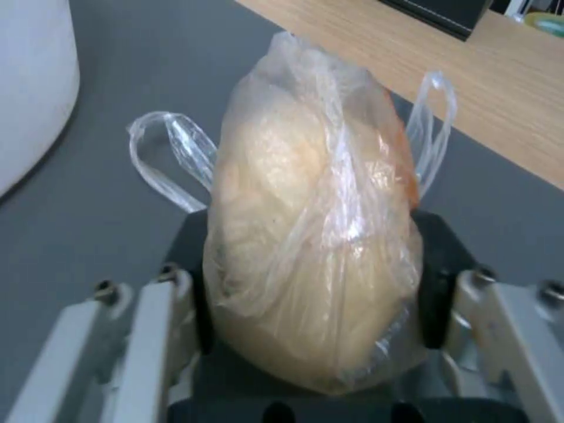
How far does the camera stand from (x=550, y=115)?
207 mm

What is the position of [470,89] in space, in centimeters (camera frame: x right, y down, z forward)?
(14.0, -7.0, 21.1)

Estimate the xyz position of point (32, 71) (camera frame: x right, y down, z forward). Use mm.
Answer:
(-101, -44, 117)

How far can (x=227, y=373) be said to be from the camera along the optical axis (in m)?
0.101

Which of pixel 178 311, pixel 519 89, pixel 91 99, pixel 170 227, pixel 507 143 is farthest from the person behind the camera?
pixel 519 89

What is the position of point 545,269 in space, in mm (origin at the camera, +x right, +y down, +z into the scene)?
(122, 19, 132)

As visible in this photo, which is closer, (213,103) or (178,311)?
(178,311)

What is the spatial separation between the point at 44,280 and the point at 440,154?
18.9 centimetres

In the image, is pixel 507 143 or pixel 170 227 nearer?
pixel 170 227

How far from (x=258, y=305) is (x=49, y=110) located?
12.2 centimetres

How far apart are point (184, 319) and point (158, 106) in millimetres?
107

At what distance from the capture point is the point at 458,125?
0.184 metres

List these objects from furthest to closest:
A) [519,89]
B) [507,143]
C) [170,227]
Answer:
[519,89] > [507,143] > [170,227]

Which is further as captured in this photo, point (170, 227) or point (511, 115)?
point (511, 115)

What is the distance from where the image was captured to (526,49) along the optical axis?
0.271 metres

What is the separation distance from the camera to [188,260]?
0.284 ft

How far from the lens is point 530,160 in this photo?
0.575 feet

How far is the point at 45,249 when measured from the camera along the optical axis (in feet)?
0.346

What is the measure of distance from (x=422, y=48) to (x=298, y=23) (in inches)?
4.11

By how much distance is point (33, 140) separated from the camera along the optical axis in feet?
0.403

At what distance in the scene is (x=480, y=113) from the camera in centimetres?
19.5

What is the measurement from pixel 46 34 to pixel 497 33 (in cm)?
36.2

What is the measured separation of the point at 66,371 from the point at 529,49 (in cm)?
37.7
